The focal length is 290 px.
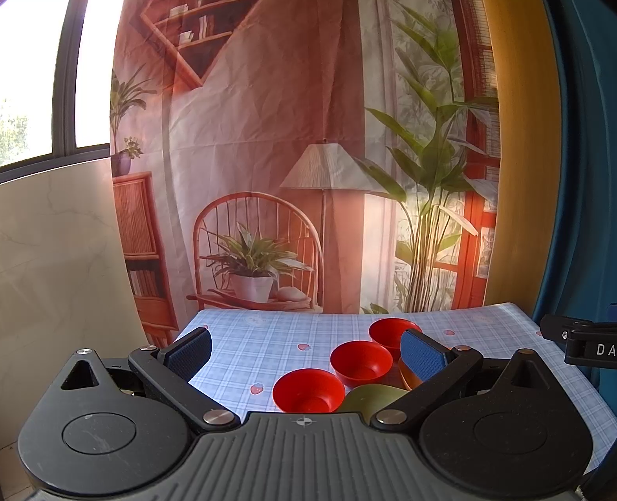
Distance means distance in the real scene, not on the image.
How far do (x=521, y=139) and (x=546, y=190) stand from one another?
0.166m

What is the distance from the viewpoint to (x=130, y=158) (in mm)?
785

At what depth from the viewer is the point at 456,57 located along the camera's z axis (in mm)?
567

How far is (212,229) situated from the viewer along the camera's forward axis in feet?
2.696

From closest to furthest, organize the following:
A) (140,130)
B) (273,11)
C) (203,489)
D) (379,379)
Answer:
1. (203,489)
2. (379,379)
3. (273,11)
4. (140,130)

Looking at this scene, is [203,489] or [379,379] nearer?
[203,489]

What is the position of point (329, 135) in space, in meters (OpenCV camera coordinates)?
(0.052, -0.283, 0.690)

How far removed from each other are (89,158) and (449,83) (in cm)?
125.3

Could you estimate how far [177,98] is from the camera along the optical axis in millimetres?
711

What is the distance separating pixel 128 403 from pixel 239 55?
2.720ft

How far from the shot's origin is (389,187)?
705 millimetres

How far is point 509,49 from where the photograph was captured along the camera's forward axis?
515mm

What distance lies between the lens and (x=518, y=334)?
568mm

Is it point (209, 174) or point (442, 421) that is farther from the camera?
point (209, 174)

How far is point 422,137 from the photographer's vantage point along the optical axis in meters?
0.652

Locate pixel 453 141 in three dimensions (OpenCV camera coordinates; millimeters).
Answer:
(360, -271, 636)

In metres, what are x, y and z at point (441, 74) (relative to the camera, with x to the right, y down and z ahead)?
(0.333, -0.443, 0.591)

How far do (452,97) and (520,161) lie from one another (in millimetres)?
253

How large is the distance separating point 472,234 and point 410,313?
10.44 inches

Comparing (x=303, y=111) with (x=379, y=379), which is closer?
(x=379, y=379)

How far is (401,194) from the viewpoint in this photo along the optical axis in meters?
0.704

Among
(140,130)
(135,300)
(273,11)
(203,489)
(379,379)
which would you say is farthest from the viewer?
(135,300)

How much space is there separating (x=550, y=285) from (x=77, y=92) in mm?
1869
